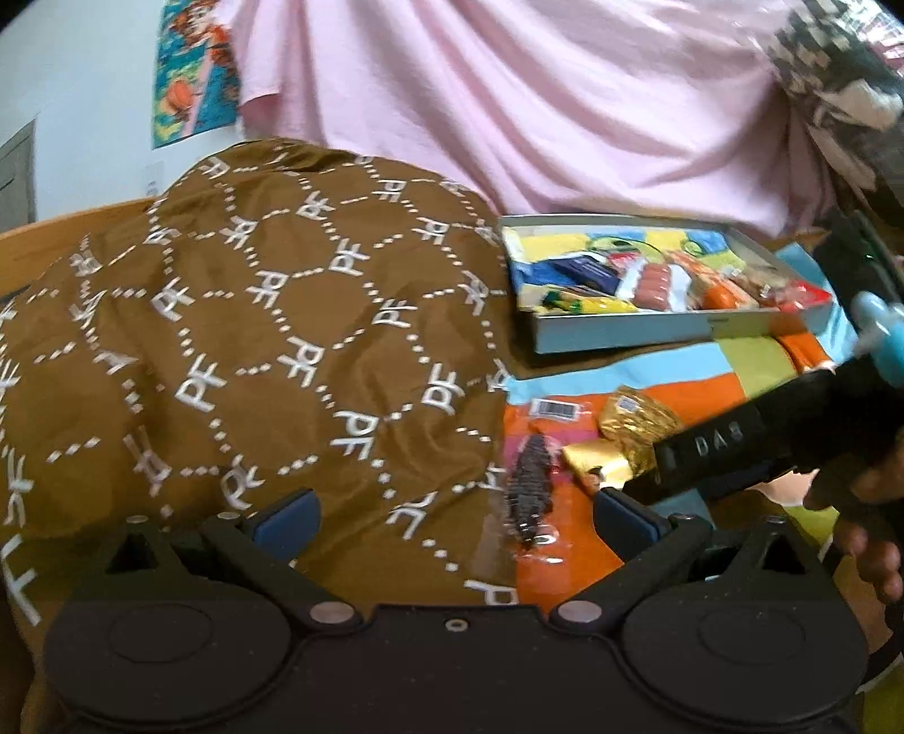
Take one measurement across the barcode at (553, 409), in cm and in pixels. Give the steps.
Actual size ≈ 3.4 cm
Edges: (530, 407), (578, 413)
Apparent size = sqrt((578 - 530)^2 + (413 - 407)^2) = 48 px
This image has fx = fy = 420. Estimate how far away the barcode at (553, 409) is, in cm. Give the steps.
Depth = focal length * actual size / apparent size = 420 * 3.4 / 48 = 29.8 cm
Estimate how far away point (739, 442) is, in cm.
14.6
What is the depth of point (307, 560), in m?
0.172
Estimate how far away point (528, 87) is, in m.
0.471
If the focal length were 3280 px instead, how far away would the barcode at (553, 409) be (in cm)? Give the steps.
Depth = focal length * actual size / apparent size = 3280 * 3.4 / 48 = 232.3 cm
